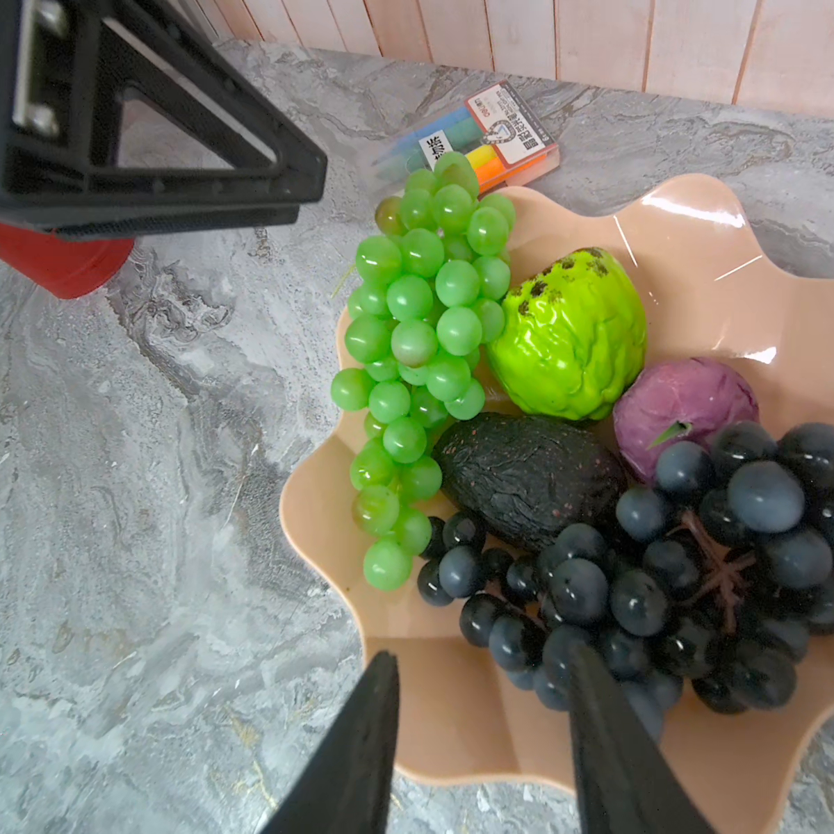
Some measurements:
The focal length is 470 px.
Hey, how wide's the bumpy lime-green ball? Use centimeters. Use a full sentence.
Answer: The bumpy lime-green ball is roughly 6.9cm across.
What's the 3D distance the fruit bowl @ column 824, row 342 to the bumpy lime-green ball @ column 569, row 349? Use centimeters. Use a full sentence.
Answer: A string stretched from the fruit bowl @ column 824, row 342 to the bumpy lime-green ball @ column 569, row 349 would measure 10.5cm.
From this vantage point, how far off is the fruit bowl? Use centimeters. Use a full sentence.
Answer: The distance from the camera to the fruit bowl is 19.1cm.
